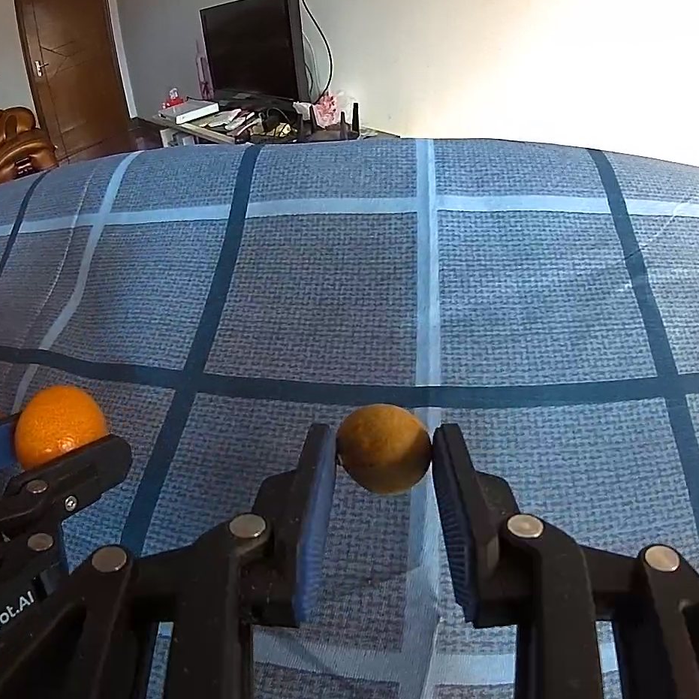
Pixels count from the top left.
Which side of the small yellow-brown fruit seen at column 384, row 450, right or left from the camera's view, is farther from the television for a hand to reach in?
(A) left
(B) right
B
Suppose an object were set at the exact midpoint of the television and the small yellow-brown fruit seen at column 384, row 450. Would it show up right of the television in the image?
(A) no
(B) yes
B
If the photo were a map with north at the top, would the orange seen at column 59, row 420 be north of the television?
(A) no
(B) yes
A
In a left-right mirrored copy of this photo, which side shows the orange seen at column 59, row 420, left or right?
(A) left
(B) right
B
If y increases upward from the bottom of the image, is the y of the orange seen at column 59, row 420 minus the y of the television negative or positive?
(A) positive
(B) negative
B
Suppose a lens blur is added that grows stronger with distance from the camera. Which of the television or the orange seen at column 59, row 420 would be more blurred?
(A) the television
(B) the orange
A
